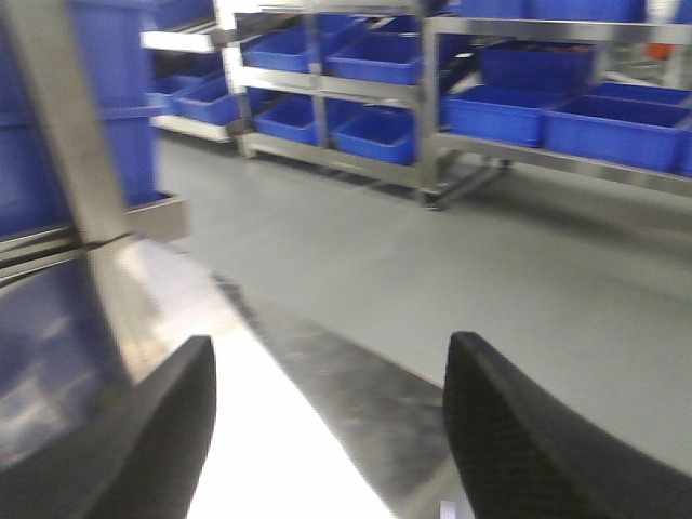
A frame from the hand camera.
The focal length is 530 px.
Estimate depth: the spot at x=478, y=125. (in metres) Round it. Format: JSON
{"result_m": 2.30}

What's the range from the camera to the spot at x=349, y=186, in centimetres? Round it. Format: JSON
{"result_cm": 289}

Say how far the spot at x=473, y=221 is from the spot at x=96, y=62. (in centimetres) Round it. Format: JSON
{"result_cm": 196}

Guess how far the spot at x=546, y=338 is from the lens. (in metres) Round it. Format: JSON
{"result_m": 1.70}

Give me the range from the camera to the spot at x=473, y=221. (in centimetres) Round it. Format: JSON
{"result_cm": 246}

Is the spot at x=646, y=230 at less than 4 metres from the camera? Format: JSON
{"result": true}

